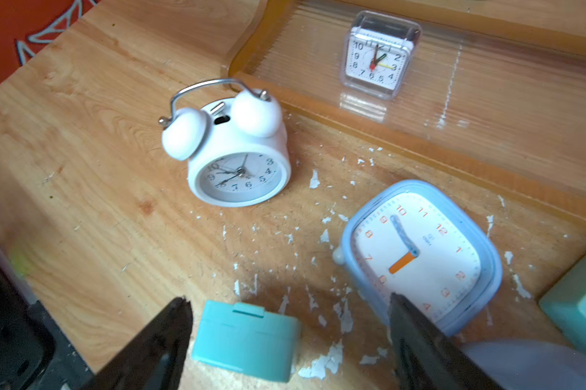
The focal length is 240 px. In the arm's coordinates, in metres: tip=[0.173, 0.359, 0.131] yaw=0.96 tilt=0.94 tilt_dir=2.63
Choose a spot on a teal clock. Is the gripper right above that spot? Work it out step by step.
Teal clock: pixel (245, 338)
Going straight down, the gripper lands at: (308, 307)
Error right in the picture ≈ -0.034 m
Error up in the picture ≈ -0.015 m
Picture right, in the arm's axes = (cos(yaw), sin(yaw)) = (cos(0.96), sin(0.96)) = (0.574, 0.819)
Picture up, in the arm's axes = (-sin(yaw), cos(yaw)) = (-0.819, 0.574)
Move = error right · picture right + error up · picture up = -0.034 · (0.574, 0.819) + (-0.015) · (-0.819, 0.574) = (-0.007, -0.036) m
New position = tip + move = (0.173, 0.359) + (-0.007, -0.036) = (0.166, 0.323) m
Length of the move = √((-0.007)² + (-0.036)²) = 0.037 m
Lined up (within 0.02 m)? 0.037 ≥ 0.02, so no
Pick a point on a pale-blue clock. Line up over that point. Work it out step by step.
Pale-blue clock: pixel (422, 256)
Going straight down, the gripper lands at: (308, 307)
Error right in the picture ≈ 0.087 m
Error up in the picture ≈ 0.033 m
Picture right, in the arm's axes = (cos(yaw), sin(yaw)) = (cos(0.96), sin(0.96)) = (0.574, 0.819)
Picture up, in the arm's axes = (-sin(yaw), cos(yaw)) = (-0.819, 0.574)
Move = error right · picture right + error up · picture up = 0.087 · (0.574, 0.819) + 0.033 · (-0.819, 0.574) = (0.023, 0.090) m
New position = tip + move = (0.173, 0.359) + (0.023, 0.090) = (0.196, 0.449) m
Length of the move = √(0.023² + 0.090²) = 0.093 m
Lined up before the move (within 0.02 m)? 0.093 ≥ 0.02, so no
